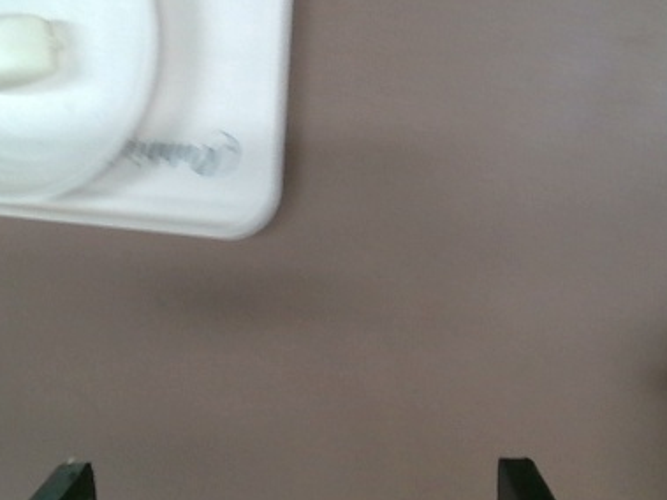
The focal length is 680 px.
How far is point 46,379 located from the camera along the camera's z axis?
18.45 inches

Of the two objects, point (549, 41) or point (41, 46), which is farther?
point (41, 46)

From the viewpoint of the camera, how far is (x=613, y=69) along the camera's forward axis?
36.8 cm

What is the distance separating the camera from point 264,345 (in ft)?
1.434

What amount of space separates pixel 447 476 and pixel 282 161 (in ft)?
0.733

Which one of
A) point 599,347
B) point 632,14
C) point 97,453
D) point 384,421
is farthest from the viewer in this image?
point 97,453

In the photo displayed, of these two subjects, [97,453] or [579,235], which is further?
[97,453]

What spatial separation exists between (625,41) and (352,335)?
231mm

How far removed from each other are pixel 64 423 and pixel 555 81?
0.388 meters

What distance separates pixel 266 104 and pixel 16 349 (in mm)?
243

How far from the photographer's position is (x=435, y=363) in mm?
421

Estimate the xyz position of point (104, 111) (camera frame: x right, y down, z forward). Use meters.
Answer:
(-0.141, -0.085, 0.418)

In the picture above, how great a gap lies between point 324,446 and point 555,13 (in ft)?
0.974

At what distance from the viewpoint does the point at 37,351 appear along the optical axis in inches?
18.31

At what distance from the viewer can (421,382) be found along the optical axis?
425 millimetres

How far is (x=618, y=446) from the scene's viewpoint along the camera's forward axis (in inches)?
16.22

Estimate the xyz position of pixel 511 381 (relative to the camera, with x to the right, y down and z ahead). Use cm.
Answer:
(10.8, 7.9, 41.5)

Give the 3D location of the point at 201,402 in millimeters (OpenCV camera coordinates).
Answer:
(-87, 100, 453)

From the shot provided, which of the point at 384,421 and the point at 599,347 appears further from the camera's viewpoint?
the point at 384,421

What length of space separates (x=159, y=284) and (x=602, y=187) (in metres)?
0.277

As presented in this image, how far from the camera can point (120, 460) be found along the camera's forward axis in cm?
47.1

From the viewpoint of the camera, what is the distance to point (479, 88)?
38.2 centimetres

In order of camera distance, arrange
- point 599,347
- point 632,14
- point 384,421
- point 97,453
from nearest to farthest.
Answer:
point 632,14 → point 599,347 → point 384,421 → point 97,453
